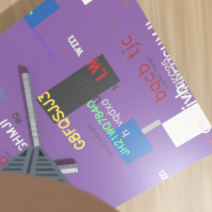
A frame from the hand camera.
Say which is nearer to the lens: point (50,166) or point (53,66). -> Point (50,166)
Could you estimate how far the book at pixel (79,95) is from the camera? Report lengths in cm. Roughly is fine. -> Approximately 15 centimeters
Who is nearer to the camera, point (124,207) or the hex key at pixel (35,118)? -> The hex key at pixel (35,118)
